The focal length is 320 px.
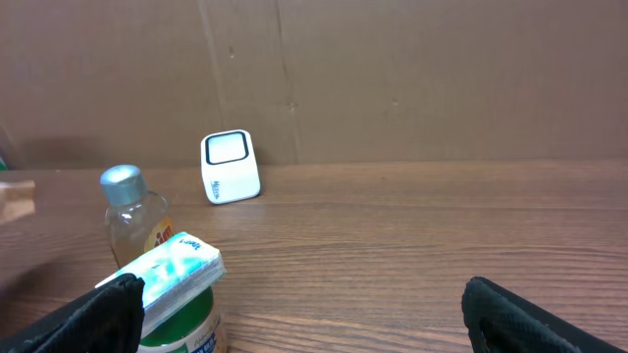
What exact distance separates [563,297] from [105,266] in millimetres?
523

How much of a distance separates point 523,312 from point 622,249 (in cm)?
40.7

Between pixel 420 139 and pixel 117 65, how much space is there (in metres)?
0.629

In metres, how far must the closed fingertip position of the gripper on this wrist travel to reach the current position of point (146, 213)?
0.228

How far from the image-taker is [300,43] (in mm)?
557

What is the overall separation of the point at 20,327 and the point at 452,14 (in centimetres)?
68.8

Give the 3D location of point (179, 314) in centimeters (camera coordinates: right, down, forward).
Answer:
(-9.4, 10.0, 22.5)

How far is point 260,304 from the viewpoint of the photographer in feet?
1.082

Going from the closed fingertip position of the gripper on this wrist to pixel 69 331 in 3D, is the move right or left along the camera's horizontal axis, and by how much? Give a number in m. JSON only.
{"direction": "left", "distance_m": 0.051}

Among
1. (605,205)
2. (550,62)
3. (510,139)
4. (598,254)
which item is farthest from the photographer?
(510,139)

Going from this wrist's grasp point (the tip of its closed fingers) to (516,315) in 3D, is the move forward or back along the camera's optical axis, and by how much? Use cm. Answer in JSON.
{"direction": "back", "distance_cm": 2.3}

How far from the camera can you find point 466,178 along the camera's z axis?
52.5 centimetres

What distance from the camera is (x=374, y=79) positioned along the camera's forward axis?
0.558 m

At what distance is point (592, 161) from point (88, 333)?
2.304 feet

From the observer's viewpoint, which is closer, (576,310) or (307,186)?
(576,310)

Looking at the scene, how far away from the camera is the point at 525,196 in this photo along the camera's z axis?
0.458 meters

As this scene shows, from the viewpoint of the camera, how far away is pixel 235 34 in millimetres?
574

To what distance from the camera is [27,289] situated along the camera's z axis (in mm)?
388

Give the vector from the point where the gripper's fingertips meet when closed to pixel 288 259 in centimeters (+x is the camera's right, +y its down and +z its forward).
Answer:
(-2.7, 6.9, 29.5)

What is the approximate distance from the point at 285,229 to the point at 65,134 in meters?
0.673

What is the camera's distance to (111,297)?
3.12 inches

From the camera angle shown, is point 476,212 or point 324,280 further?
point 476,212

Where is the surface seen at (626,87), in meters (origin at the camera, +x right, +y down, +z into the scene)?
(0.484, -0.133, 0.484)

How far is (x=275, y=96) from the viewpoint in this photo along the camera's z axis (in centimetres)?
61.1

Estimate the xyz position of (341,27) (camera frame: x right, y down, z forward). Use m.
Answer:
(0.052, -0.247, 0.532)

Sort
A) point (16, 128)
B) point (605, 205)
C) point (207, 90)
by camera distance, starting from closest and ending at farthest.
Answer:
point (605, 205) < point (207, 90) < point (16, 128)

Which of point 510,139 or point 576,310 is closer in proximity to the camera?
point 576,310
